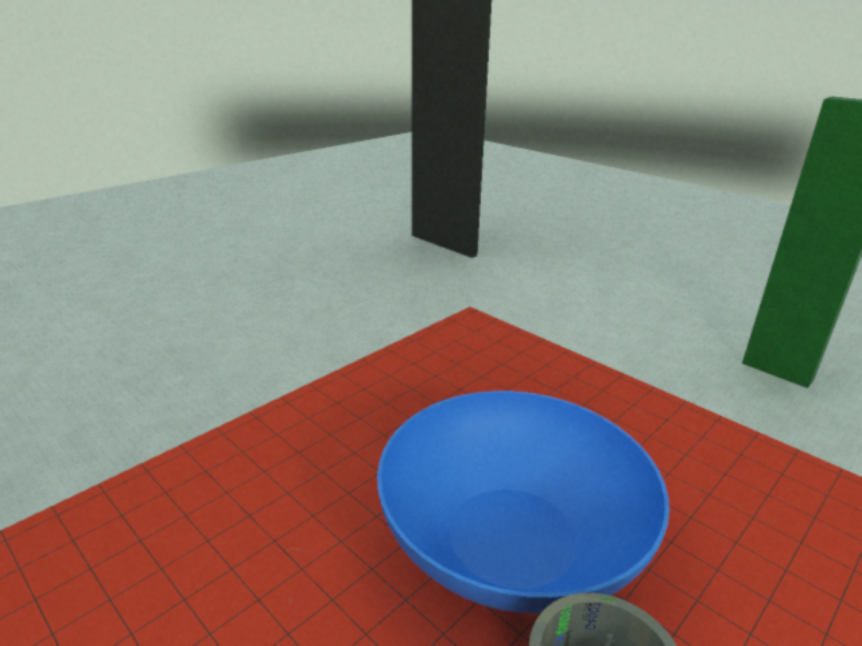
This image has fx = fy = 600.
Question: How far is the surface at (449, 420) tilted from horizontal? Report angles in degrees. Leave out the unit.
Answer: 67

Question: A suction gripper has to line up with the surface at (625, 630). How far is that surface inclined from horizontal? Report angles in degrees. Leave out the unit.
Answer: 89

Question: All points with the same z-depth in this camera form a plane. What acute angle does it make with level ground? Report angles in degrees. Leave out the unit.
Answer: 61

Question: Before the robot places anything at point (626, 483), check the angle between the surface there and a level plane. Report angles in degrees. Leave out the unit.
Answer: 55

